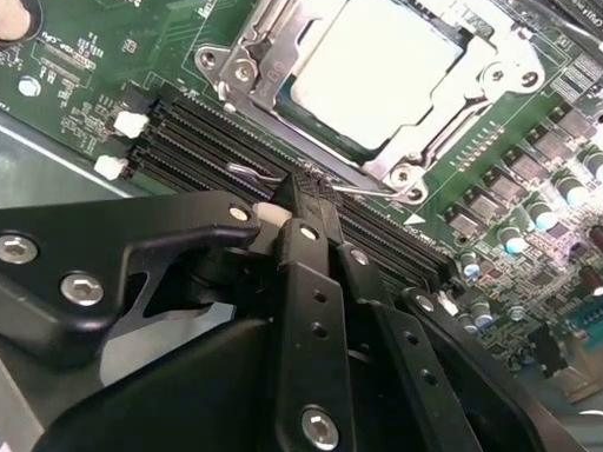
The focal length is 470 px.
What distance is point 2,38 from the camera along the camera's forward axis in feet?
0.498

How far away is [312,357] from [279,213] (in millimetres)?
61

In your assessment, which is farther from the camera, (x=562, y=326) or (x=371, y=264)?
(x=562, y=326)

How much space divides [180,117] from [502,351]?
0.630ft

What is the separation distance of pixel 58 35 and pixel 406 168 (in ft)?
0.435

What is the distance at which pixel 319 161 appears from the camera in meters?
0.181

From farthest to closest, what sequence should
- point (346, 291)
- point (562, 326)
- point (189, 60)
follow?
1. point (562, 326)
2. point (189, 60)
3. point (346, 291)

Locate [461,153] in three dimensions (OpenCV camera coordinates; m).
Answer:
(0.059, -0.027, 0.178)

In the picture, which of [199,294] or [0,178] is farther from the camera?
[0,178]

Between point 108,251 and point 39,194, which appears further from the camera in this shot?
point 39,194

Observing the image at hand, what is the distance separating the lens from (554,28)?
0.151 m

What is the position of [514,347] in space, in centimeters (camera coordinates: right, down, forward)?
(10.6, 6.1, 23.9)

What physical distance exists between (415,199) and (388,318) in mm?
101

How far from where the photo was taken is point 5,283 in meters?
0.062

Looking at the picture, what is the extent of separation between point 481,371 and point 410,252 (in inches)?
4.09

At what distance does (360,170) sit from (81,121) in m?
0.109

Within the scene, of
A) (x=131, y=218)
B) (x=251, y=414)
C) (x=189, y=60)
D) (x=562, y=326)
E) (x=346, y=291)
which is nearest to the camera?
(x=251, y=414)

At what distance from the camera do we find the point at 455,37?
14.9 cm

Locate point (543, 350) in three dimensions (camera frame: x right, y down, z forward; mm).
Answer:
(112, 58, 222)

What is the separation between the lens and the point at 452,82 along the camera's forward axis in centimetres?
15.6

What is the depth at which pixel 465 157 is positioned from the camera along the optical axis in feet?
0.587

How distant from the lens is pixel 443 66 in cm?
15.3

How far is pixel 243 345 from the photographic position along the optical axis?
0.080m
